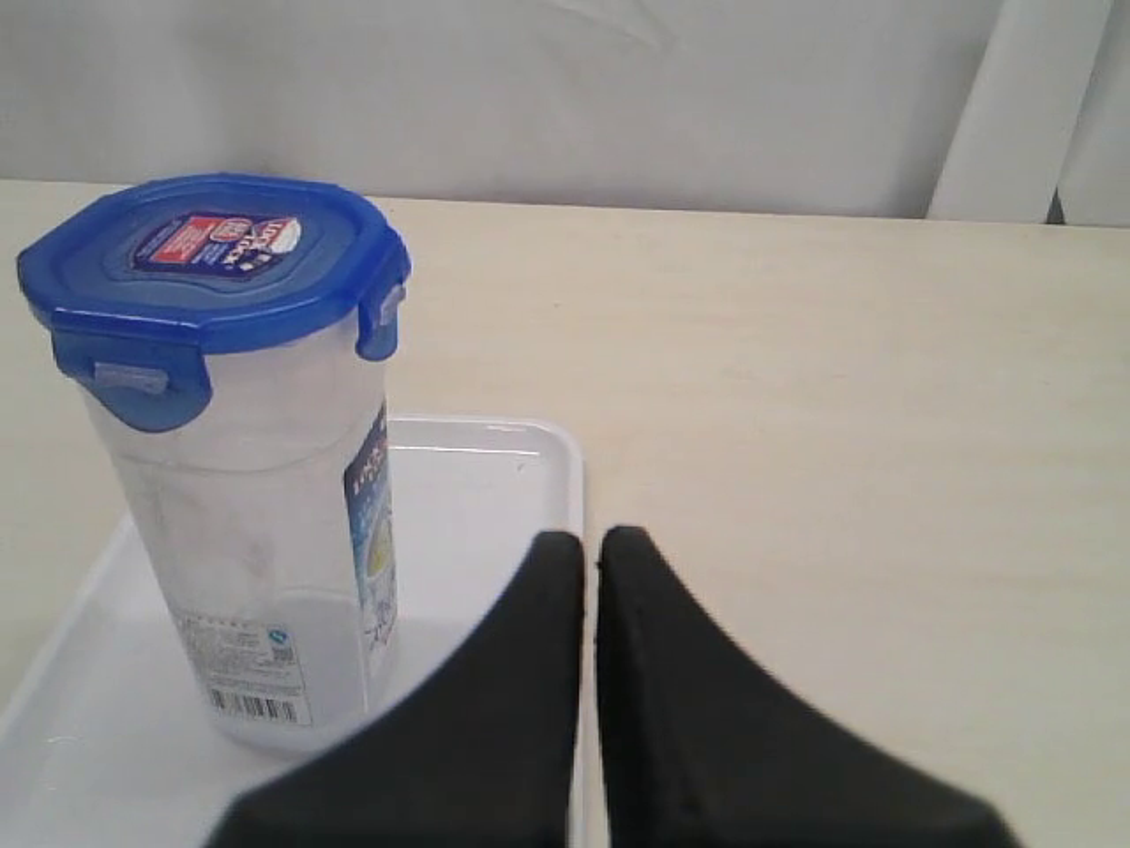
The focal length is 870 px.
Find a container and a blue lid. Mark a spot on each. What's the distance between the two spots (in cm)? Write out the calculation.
Container: at (218, 308), depth ≈ 18.1 cm
Blue lid: at (173, 272), depth ≈ 19.4 cm
Offset in the image plane ≈ 1.7 cm
Depth offset = 19.4 − 18.1 = 1.3 cm
Total distance = √(offset in the image plane² + depth offset²) = √(1.7² + 1.3²) = 2.1 cm
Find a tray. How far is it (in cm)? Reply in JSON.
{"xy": [115, 760], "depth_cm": 30.1}
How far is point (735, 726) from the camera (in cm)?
6.9
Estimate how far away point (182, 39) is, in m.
0.666
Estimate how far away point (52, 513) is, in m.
0.392
